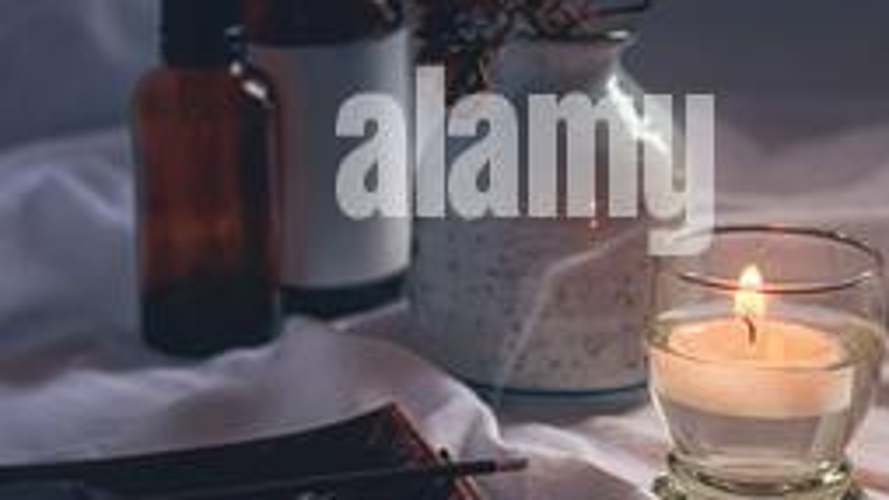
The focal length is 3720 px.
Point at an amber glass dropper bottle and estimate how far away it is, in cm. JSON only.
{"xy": [204, 159], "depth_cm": 90.2}
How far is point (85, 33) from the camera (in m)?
1.020
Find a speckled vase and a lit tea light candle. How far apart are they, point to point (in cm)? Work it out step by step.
Speckled vase: at (551, 260), depth ≈ 84.9 cm
Lit tea light candle: at (754, 361), depth ≈ 77.3 cm
Gap across the image ≈ 4.6 cm
Depth gap = 84.9 − 77.3 = 7.6 cm
Straight-line distance = √(gap across the image² + depth gap²) = √(4.6² + 7.6²) = 8.9 cm
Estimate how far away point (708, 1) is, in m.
1.024
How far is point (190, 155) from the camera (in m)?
0.902
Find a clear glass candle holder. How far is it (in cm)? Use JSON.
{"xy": [764, 375], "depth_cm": 76.7}
